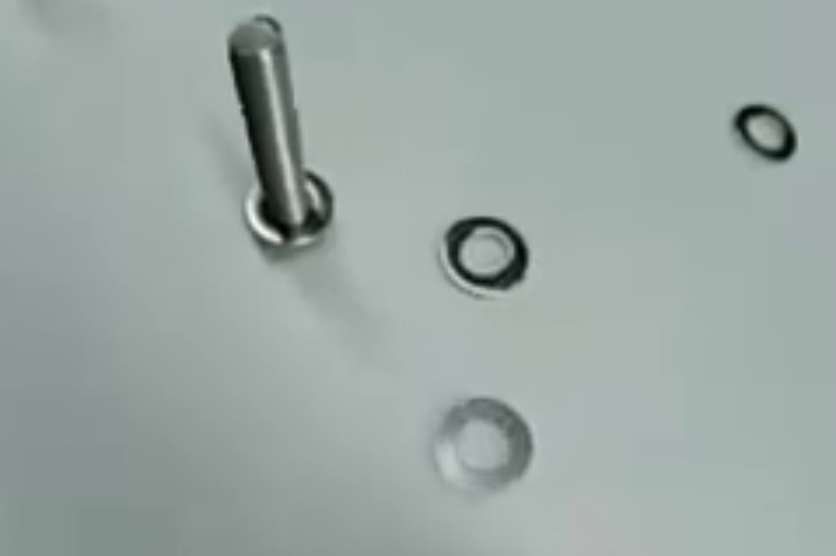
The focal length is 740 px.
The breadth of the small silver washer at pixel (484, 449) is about 0.8 inches.
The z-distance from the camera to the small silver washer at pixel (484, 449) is 5.7 inches.
